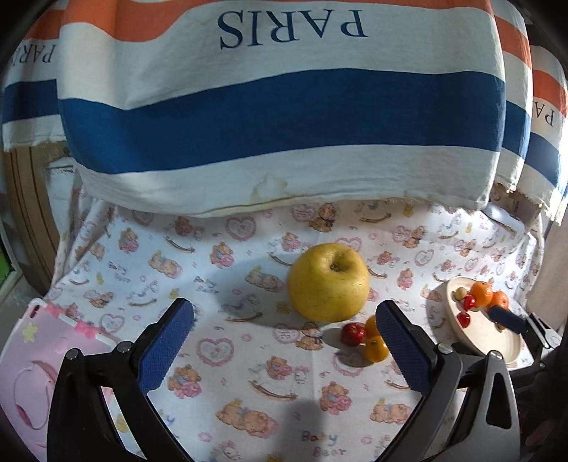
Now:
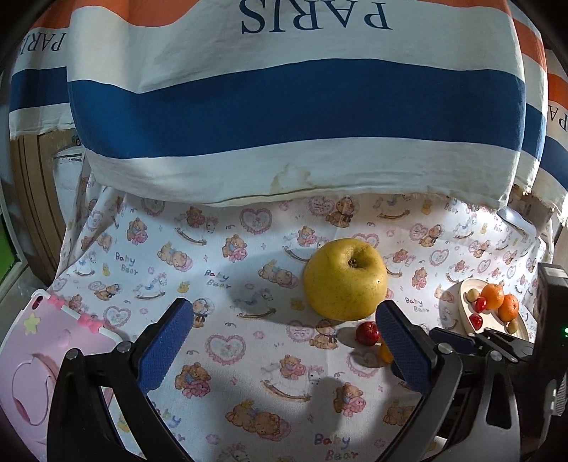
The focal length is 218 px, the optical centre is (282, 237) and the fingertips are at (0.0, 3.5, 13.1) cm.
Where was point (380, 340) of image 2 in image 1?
[366, 340]
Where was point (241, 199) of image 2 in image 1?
[223, 210]
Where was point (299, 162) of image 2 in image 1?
[276, 173]
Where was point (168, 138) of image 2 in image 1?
[153, 153]
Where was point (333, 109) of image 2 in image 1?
[309, 120]
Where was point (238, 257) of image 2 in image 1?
[225, 263]
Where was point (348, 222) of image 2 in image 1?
[330, 226]
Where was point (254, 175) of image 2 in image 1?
[235, 186]
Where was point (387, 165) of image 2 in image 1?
[363, 171]
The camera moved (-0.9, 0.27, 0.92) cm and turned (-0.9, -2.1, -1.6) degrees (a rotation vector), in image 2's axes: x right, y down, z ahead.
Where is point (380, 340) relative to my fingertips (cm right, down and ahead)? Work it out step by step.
Match in image 1: (366, 340)
Lens distortion: too large to triangulate
Estimated depth ≈ 19.4 cm
Right of the camera ≈ 10.2 cm
Down from the camera ≈ 10.8 cm
From the fingertips = (right, down, depth) - fingertips = (10.2, 10.8, 19.4) - (0.0, 3.5, 13.1) = (10.2, 7.3, 6.3) cm
If I closed now, would that point be between the fingertips? no
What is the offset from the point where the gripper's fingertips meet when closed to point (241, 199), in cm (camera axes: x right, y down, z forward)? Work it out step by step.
Match in image 1: (223, 210)
Lens distortion: small
Without the rotation = (223, 210) rotated by (0.9, 2.1, 1.6) degrees = (232, 205)
Shift in x = 232 - 241 = -9 px, too small to triangulate
Estimated depth ≈ 15.7 cm
Right of the camera = (x - centre x) × depth / focal length = (241 - 282) × 15.7 / 218 = -3.0 cm
Down from the camera = (y - centre y) × depth / focal length = (199 - 237) × 15.7 / 218 = -2.7 cm
From the fingertips = (right, down, depth) - fingertips = (-3.0, -2.7, 15.7) - (0.0, 3.5, 13.1) = (-3.0, -6.2, 2.6) cm
If I closed now, would that point be between the fingertips? no
